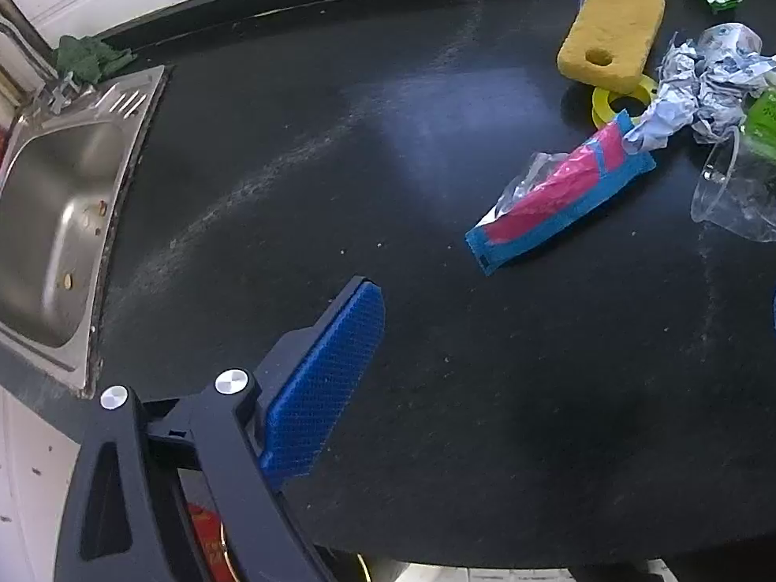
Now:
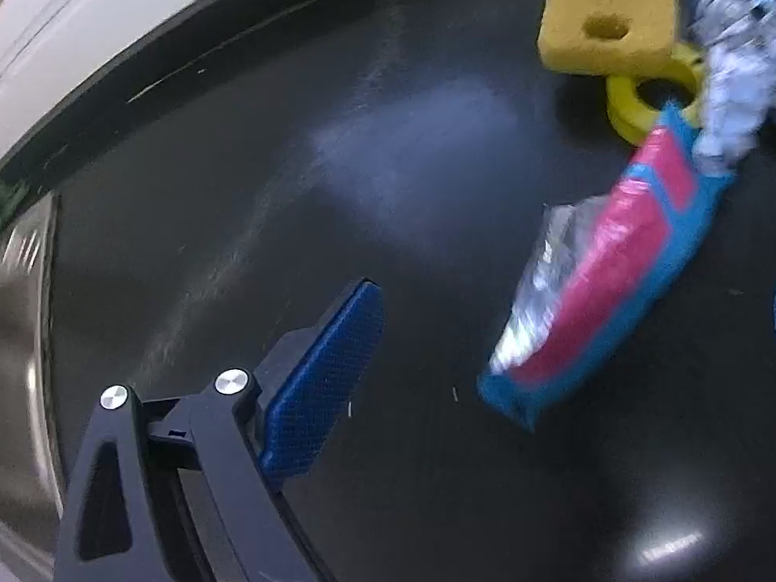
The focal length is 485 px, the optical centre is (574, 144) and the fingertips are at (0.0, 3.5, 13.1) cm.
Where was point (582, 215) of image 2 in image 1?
[553, 161]
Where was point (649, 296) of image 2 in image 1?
[576, 212]
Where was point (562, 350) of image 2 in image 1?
[519, 227]
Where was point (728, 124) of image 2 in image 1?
[647, 128]
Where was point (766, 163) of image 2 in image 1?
[688, 165]
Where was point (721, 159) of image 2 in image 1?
[639, 146]
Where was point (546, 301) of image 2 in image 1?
[518, 196]
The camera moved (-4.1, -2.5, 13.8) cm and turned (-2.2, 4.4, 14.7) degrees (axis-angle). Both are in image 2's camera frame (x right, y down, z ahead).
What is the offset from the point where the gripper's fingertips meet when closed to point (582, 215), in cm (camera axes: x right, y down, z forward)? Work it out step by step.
Same point in image 1: (553, 161)
Lens distortion: small
Without the rotation = (553, 161) rotated by (2.2, -4.4, -14.7) degrees = (519, 152)
Parallax in x = 519 - 582 = -63 px
Pixels from centre = 519 - 574 = -55 px
Depth = (focal length · move right - pixels from centre · move ahead) / parallax = (485 · (-4.1) - (-55) · 13.8) / (-63) = (-1988.5 - (-759)) / (-63) = -1229.5 / (-63) = 19.5 cm
Right of the camera = (x - centre x) · depth / focal length = (582 - 574) · 19.5 / 485 = 0.3 cm
Down from the camera = (y - centre y) · depth / focal length = (215 - 144) · 19.5 / 485 = 2.9 cm
Offset = (right, down, depth) - fingertips = (0.3, 2.9, 19.5) - (0.0, 3.5, 13.1) = (0.3, -0.6, 6.4) cm
Between the fingers? no
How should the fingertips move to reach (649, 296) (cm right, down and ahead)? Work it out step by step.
Same point in image 1: (576, 212)
Lens distortion: small
Without the rotation = (576, 212) rotated by (2.2, -4.4, -14.7) degrees = (554, 195)
Parallax in y = 195 - 296 = -101 px
Pixels from centre = 195 - 144 = 51 px
Depth = (focal length · move down - pixels from centre · move ahead) / parallax = (485 · (-2.5) - 51 · 13.8) / (-101) = (-1212.5 - 703.8) / (-101) = -1916.3 / (-101) = 19.0 cm
Right of the camera ≈ 3.1 cm
Down from the camera ≈ 6.2 cm
Offset = (right, down, depth) - fingertips = (3.1, 6.2, 19.0) - (0.0, 3.5, 13.1) = (3.1, 2.7, 5.9) cm
Between the fingers? no
